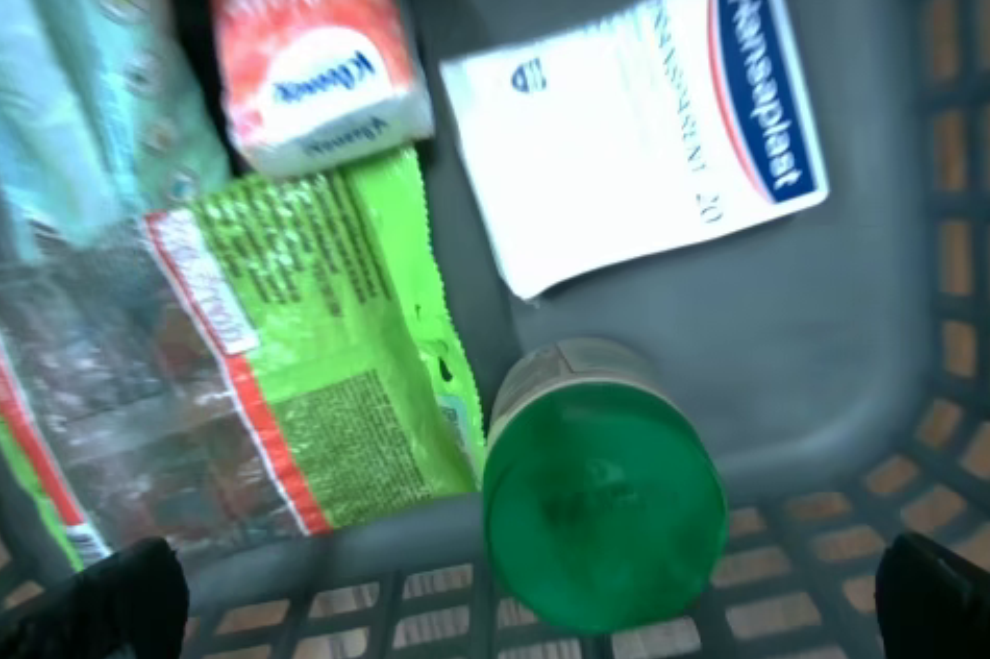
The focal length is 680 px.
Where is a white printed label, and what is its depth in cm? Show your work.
Location: (203, 280)
Endpoints: (167, 216), (241, 351)
Apparent span = sqrt((241 - 167)^2 + (351 - 216)^2) = 154 px
Actual span ≈ 4.8 cm
Distance = focal length * actual span / apparent span = 680 * 4.8 / 154 = 21.2 cm
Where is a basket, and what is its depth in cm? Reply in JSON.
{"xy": [924, 347], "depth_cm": 24.2}
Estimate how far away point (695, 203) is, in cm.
22.9
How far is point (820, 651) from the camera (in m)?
0.184
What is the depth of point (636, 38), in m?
0.213
